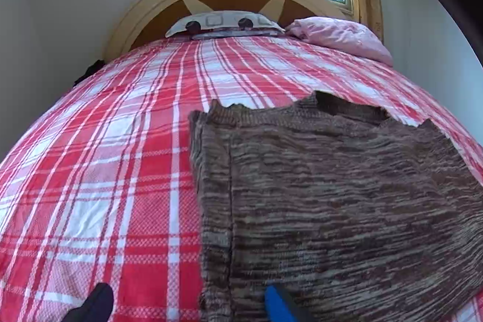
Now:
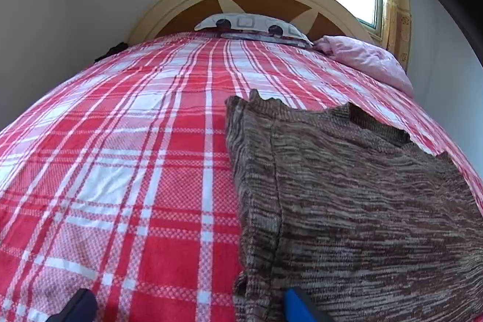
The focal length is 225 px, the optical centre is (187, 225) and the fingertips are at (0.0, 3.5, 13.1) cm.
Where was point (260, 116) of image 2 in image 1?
[220, 127]
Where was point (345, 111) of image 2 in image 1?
[312, 101]
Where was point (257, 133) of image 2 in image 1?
[215, 148]
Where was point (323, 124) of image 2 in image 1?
[288, 120]
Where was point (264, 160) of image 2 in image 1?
[219, 175]
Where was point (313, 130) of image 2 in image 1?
[276, 130]
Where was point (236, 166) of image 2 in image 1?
[198, 184]
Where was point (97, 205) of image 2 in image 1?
[81, 240]
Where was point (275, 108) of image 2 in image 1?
[236, 114]
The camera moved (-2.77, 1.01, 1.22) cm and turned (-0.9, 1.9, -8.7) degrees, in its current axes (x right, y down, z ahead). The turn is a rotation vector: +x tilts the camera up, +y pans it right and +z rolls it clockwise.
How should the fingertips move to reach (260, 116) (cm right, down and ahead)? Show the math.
Match in image 1: (220, 127)
Lens distortion: too large to triangulate
Estimated depth: about 17.0 cm
Right of the camera: about 6.3 cm
Down from the camera: about -9.5 cm
Offset = (right, down, depth) - fingertips = (6.3, -9.5, 17.0) - (0.0, 3.5, 13.1) = (6.3, -13.0, 3.9) cm
Between the fingers? no
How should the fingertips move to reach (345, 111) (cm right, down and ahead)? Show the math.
Match in image 1: (312, 101)
Lens distortion: too large to triangulate
Estimated depth: about 18.4 cm
Right of the camera: about 18.0 cm
Down from the camera: about -13.0 cm
Offset = (right, down, depth) - fingertips = (18.0, -13.0, 18.4) - (0.0, 3.5, 13.1) = (18.0, -16.5, 5.3) cm
Between the fingers? no
